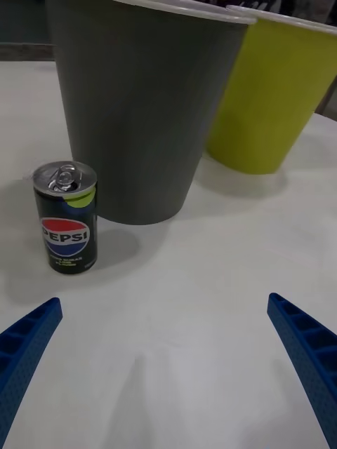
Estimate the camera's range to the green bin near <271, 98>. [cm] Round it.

41 cm

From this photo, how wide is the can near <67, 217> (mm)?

49 mm

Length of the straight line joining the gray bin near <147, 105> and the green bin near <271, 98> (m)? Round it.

0.25 m

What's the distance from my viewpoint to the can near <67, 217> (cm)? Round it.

23 cm

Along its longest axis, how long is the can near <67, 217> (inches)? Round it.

4 in

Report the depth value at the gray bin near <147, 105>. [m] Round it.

0.24 m

